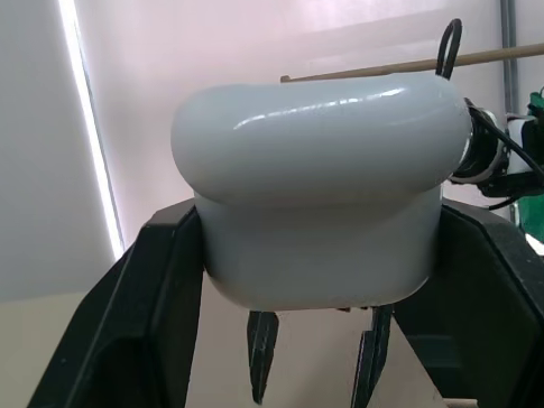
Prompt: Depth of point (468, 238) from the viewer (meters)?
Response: The range from the camera to point (468, 238) is 0.079 m.

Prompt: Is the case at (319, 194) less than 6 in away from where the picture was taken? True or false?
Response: true

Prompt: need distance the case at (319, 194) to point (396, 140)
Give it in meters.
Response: From the case at (319, 194) to point (396, 140) it is 0.016 m.

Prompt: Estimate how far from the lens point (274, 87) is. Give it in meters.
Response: Point (274, 87) has a depth from the camera of 0.080 m.

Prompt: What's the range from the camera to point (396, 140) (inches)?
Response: The camera is separated from point (396, 140) by 2.9 in.

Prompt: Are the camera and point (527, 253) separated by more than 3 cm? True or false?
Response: true

